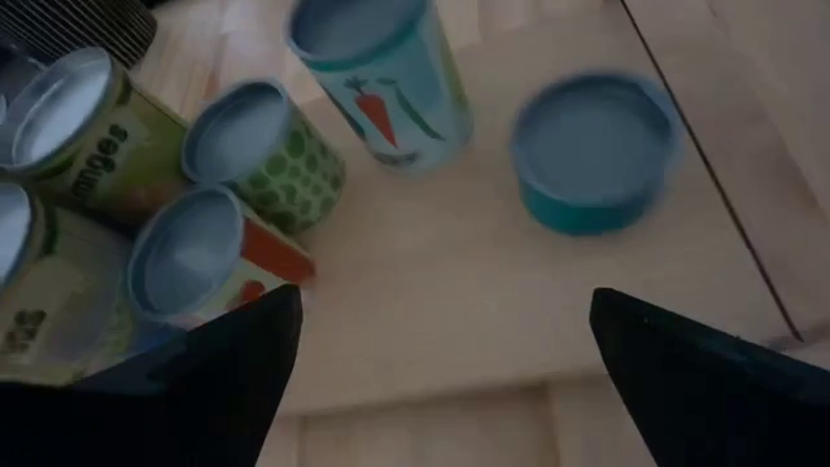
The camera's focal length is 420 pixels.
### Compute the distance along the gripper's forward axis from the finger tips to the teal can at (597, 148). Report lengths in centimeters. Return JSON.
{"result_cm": 8.2}

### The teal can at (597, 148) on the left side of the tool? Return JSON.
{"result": false}

